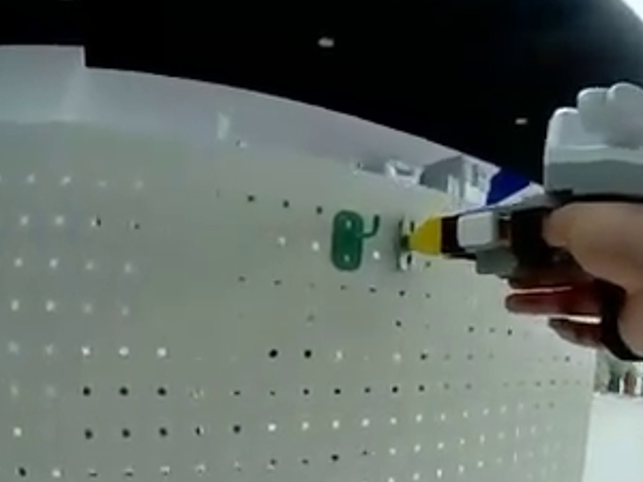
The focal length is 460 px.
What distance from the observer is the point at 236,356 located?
29.3 centimetres

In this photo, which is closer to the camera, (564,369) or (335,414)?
(335,414)

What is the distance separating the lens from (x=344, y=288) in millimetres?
332

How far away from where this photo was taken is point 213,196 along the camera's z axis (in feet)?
0.986

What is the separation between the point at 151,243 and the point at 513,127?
3.505m

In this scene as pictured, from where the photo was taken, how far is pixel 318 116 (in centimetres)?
312.6

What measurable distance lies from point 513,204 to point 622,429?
3.720 ft

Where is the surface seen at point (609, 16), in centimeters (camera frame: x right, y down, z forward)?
(150.6, -144.0, 203.0)

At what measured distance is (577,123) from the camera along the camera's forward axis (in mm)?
232

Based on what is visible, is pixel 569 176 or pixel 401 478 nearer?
pixel 569 176

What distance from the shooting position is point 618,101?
0.209m

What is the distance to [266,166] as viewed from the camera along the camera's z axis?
319 millimetres

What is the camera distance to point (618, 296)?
0.713 feet

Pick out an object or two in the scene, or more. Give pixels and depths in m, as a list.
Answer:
- white perforated mounting plate (172, 410): 0.270 m
- green hook already mounted (350, 238): 0.337 m

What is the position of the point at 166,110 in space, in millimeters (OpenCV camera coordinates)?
(-1015, -865, 2720)

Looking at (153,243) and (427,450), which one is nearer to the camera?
(153,243)

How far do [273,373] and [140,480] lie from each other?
119 millimetres

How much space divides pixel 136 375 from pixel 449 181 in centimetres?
289.9
